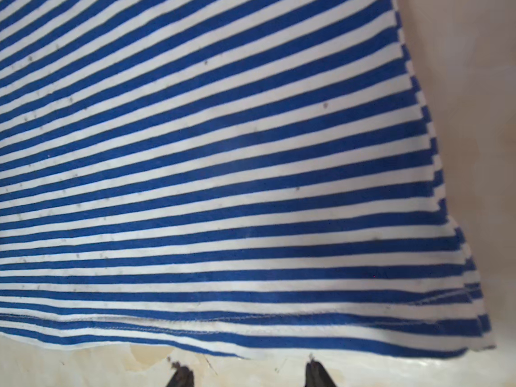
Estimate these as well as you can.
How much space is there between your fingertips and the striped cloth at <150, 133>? 11.1 cm
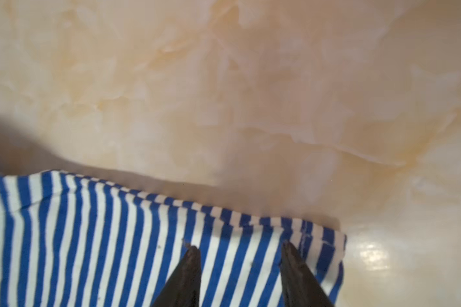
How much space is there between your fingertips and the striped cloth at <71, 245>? 10.8 cm
